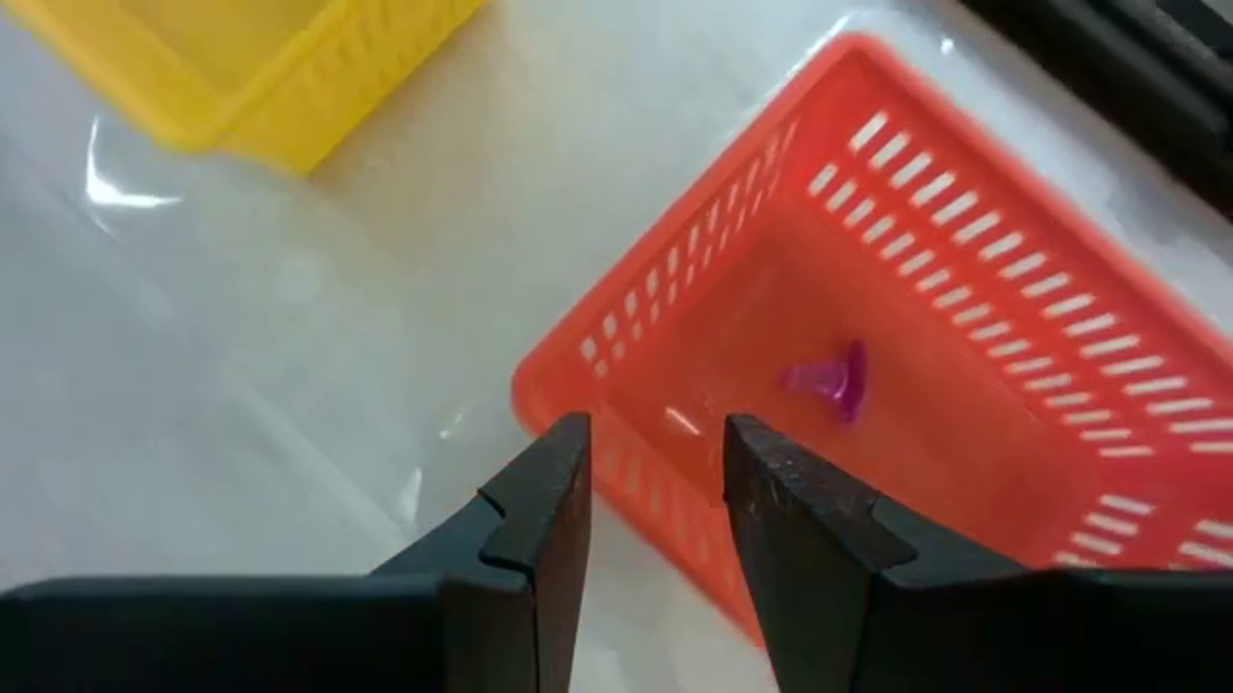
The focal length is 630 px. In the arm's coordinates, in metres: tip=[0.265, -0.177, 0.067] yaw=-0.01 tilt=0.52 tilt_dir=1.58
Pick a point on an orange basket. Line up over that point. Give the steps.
Orange basket: pixel (867, 230)
Spot straight below the gripper: (653, 450)
Error right in the image ≈ 0.060 m
Error up in the image ≈ 0.063 m
Image right, in the arm's axes = (cos(yaw), sin(yaw)) = (cos(-0.01), sin(-0.01)) = (1.000, -0.010)
Image up, in the arm's axes = (-sin(yaw), cos(yaw)) = (0.010, 1.000)
Move = error right · image right + error up · image up = 0.060 · (1.000, -0.010) + 0.063 · (0.010, 1.000) = (0.061, 0.062) m
New position = tip + move = (0.265, -0.177) + (0.061, 0.062) = (0.326, -0.115) m
Distance to move = √(0.061² + 0.062²) = 0.087 m
Lined up before the move (within 0.02 m)? 0.087 ≥ 0.02, so no
